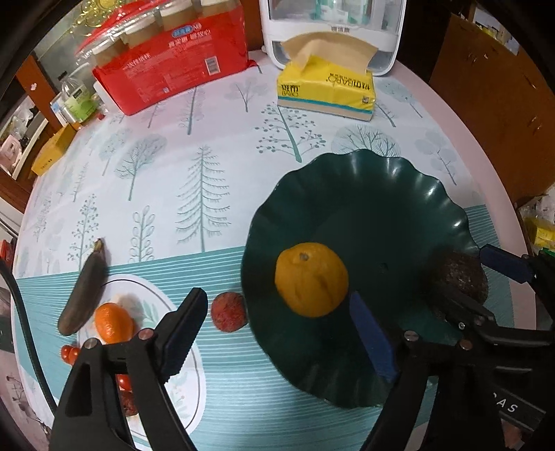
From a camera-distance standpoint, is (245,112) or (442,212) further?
(245,112)

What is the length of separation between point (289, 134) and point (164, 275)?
0.720 feet

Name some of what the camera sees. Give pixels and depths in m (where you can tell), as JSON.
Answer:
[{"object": "red package", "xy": [170, 69], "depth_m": 0.260}, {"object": "dark green scalloped plate", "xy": [364, 194], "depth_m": 0.199}, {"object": "small mandarin", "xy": [113, 323], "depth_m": 0.145}, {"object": "yellow-orange citrus fruit", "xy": [311, 279], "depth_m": 0.133}, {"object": "dark long fruit", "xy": [85, 288]}, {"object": "white dispenser", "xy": [388, 41]}]

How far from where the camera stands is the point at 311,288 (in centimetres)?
13.4

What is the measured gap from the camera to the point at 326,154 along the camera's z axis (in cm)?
19.7

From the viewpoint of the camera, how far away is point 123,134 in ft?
0.959

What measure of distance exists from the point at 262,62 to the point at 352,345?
0.500 metres

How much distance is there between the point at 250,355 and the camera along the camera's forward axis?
6.34 inches

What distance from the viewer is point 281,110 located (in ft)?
0.879

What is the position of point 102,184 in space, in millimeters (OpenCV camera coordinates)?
(-279, -81, 250)

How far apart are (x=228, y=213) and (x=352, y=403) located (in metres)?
0.207

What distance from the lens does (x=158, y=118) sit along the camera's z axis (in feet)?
0.963

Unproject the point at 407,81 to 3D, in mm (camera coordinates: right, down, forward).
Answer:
(286, -336, 308)

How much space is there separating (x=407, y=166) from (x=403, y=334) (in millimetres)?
188

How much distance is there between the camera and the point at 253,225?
17.4 centimetres

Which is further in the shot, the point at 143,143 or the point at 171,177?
the point at 143,143

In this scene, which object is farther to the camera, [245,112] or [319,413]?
[245,112]

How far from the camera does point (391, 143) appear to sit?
23.6cm
